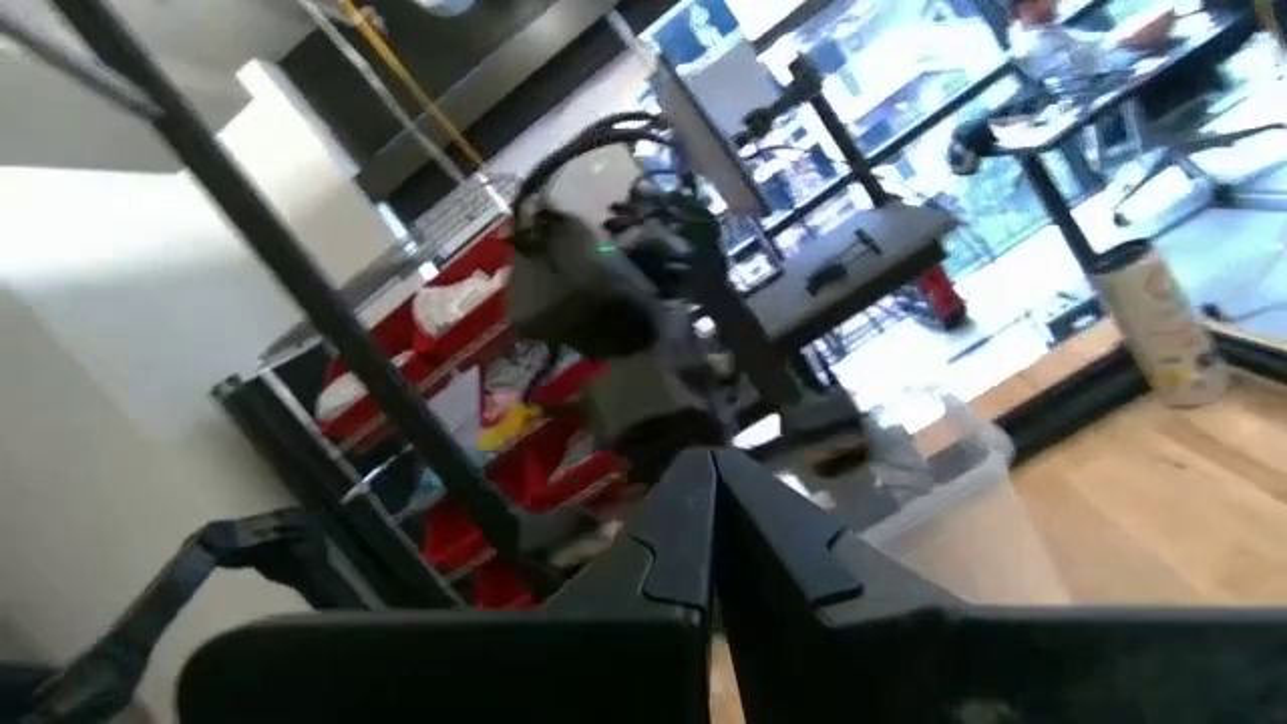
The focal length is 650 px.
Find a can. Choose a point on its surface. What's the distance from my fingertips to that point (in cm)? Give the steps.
Where the fingertips would meet: pixel (718, 475), depth: about 10.9 cm
Can: pixel (1147, 300), depth: about 57.5 cm
Ahead = object depth - fingertip depth = 57.5 - 10.9 = 46.6 cm
Right of the fingertips: about 42.8 cm
Down from the fingertips: about -7.5 cm
Straight-line distance = sqrt(ahead^2 + right^2 + down^2) = sqrt(46.6^2 + 42.8^2 + (-7.5)^2) = 63.7 cm
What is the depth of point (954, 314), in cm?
306.0
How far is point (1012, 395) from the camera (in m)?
0.805
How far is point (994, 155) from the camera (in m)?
2.579
